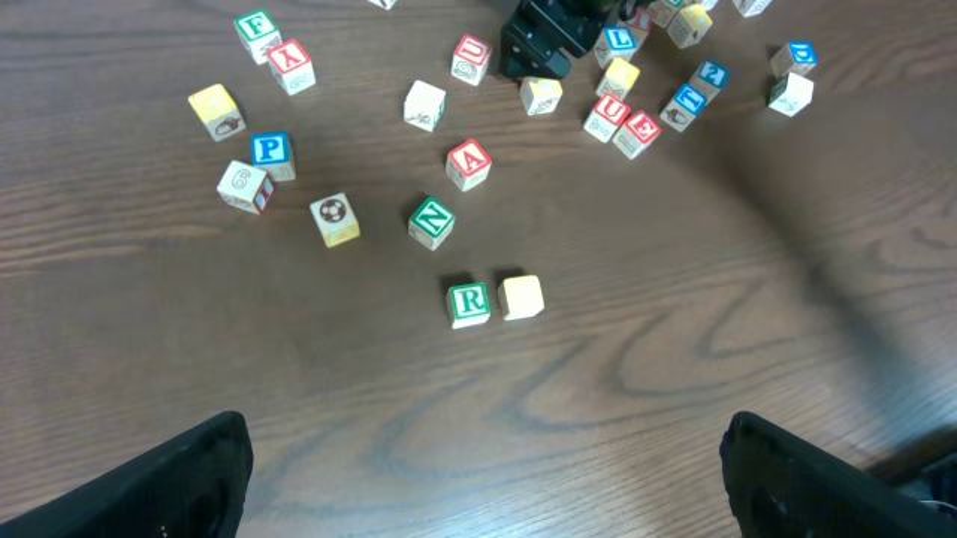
Would light from a torch held at the block located at (x=211, y=102) have to travel right or left across the picture to reach the green-faced cube located at (x=434, y=218)?
right
Were this image turned on its side counterclockwise, would the green-faced cube located at (x=434, y=218) be shown above or below the block located at (x=211, y=102)?
above
